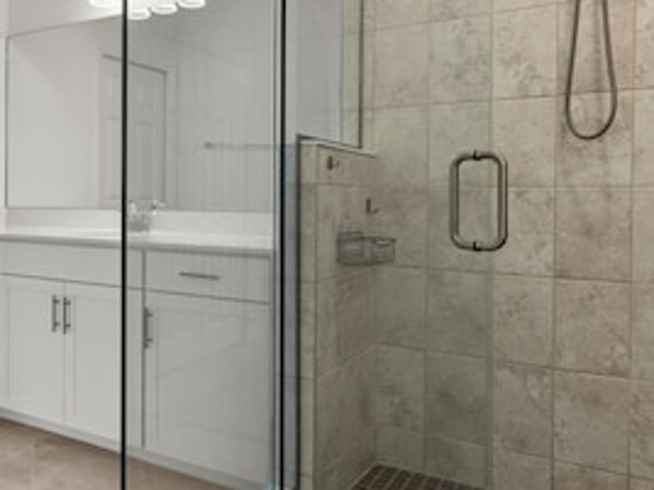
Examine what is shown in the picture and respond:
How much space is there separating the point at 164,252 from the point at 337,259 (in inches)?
14.4

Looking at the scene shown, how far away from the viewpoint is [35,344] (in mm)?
2549

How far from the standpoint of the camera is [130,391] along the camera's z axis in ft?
4.10

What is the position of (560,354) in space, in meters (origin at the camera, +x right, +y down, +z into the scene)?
(0.67, 0.33, 2.30)

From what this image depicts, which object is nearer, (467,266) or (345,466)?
(345,466)

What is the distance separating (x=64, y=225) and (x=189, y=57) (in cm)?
215

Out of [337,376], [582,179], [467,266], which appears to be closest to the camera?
[337,376]

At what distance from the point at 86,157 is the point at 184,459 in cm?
211

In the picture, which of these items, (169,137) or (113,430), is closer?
(169,137)

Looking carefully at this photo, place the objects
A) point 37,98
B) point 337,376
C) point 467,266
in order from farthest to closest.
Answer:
point 37,98
point 467,266
point 337,376

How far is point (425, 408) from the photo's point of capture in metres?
1.66

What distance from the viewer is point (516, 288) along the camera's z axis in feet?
7.65

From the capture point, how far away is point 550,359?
7.57 feet

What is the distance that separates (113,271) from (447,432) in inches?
50.5

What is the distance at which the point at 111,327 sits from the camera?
7.86 feet

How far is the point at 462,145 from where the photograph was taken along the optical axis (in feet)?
5.67

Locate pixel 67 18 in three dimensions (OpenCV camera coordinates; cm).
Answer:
(-128, -113, 305)

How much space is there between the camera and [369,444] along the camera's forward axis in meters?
1.54

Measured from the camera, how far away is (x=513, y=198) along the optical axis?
7.58ft

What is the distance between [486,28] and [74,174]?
205cm

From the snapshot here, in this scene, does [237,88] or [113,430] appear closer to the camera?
[237,88]

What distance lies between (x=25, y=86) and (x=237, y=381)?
103 inches

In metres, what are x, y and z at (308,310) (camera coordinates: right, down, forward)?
(-0.04, 0.12, 1.29)
